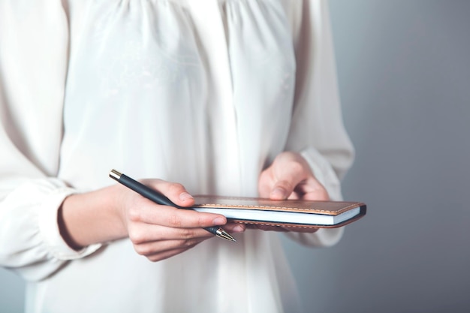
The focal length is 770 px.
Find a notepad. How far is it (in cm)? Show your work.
Position in the image: (282, 212)
Edge pixels: (194, 207), (363, 215)
Apparent size = √((363 − 194)² + (215 − 207)²) = 169 px
Real size ≈ 16.0 cm
Distance = focal length × real size ÷ apparent size = 770 × 16.0 ÷ 169 = 72.9 cm
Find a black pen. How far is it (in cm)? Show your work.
Position in the image: (161, 200)
Edge pixels: (109, 173), (236, 240)
Apparent size = √((236 − 109)² + (240 − 173)²) = 144 px
Real size ≈ 13.8 cm
Distance = focal length × real size ÷ apparent size = 770 × 13.8 ÷ 144 = 73.8 cm
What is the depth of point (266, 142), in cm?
95.7
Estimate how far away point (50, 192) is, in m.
0.835
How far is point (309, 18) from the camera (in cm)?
109.6
